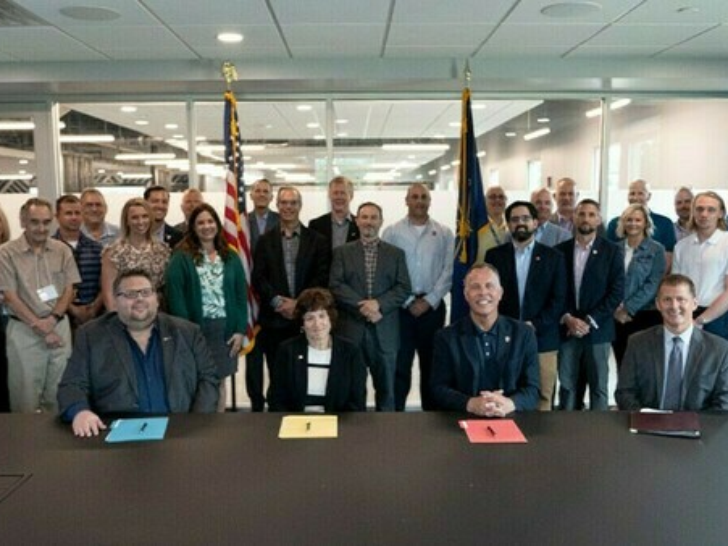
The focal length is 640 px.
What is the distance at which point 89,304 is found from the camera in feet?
12.4

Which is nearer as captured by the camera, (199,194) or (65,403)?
(65,403)

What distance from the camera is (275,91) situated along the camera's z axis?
16.4 ft

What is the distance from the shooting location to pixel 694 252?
372cm

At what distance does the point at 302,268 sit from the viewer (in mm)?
3765

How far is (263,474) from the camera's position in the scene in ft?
5.62

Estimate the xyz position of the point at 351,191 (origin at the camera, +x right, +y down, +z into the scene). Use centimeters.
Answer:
(-8, -52, 413)

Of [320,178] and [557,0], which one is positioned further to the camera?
[320,178]

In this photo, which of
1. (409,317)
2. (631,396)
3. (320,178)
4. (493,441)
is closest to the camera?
(493,441)

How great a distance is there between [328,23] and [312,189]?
182cm

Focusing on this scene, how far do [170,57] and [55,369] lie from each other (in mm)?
2226

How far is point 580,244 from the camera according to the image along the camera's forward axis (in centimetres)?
371

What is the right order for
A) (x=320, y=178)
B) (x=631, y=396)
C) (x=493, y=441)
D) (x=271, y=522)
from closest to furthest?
(x=271, y=522)
(x=493, y=441)
(x=631, y=396)
(x=320, y=178)

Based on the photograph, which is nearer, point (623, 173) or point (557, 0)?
point (557, 0)

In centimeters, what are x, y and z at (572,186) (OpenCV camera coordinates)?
(142, -59, 438)

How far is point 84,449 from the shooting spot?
1.91 meters

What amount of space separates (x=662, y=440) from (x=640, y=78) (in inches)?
136

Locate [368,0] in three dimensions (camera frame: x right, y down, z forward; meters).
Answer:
(0.02, -1.36, 3.22)

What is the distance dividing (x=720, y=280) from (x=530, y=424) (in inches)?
85.4

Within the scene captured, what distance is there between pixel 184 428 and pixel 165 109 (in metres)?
3.82

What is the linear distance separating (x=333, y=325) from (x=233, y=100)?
213 cm

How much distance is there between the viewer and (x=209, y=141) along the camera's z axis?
17.4 ft

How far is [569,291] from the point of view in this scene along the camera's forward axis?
12.0 feet
